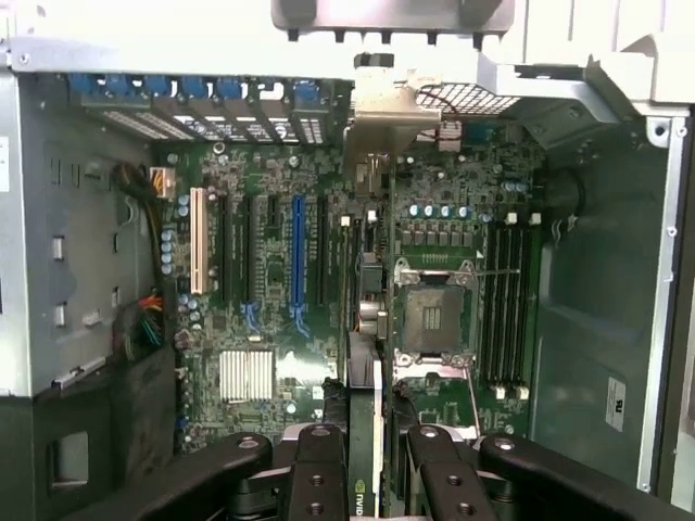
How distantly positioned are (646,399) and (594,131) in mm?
153

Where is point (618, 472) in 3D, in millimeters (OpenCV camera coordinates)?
(158, 120, 245)

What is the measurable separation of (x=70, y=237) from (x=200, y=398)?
18.3 centimetres

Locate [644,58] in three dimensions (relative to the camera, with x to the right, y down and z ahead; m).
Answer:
(0.148, -0.103, 0.210)

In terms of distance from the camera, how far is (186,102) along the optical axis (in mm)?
244

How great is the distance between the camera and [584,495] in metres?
0.081

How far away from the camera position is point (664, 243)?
21.5 centimetres

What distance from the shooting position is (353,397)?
13.2 cm

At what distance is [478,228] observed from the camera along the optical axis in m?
0.361

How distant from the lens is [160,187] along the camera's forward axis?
32.7cm

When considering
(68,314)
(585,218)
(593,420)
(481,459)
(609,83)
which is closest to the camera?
(481,459)

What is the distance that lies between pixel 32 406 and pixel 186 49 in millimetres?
197

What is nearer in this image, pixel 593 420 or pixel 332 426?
pixel 332 426

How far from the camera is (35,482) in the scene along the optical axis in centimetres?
22.0

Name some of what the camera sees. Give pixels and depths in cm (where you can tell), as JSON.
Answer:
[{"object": "gpu", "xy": [364, 358]}, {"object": "CPU socket", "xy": [429, 315], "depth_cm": 36.6}]

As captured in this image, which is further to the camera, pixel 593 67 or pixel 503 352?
pixel 503 352

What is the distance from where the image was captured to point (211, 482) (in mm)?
86

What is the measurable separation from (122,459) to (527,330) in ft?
1.054
